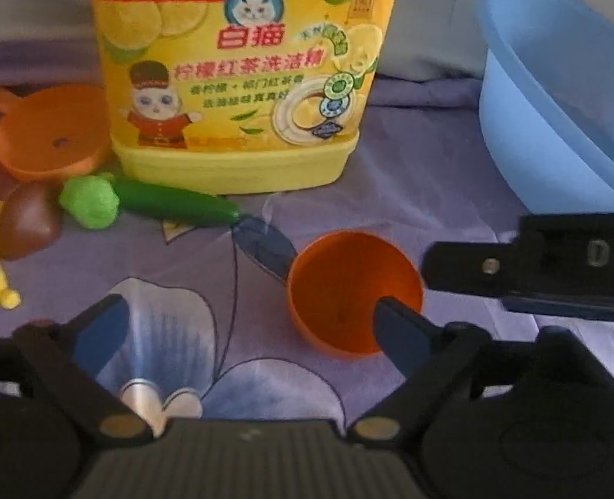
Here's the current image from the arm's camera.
sensor-to-green toy vegetable at (140,203) distance ... 24.0 centimeters
point-to-point distance the flat orange plate at (55,139)–the brown toy fruit at (28,221) ... 6.7 centimeters
farthest of the purple flowered bedsheet at (450,194) and pixel (304,100) ... the purple flowered bedsheet at (450,194)
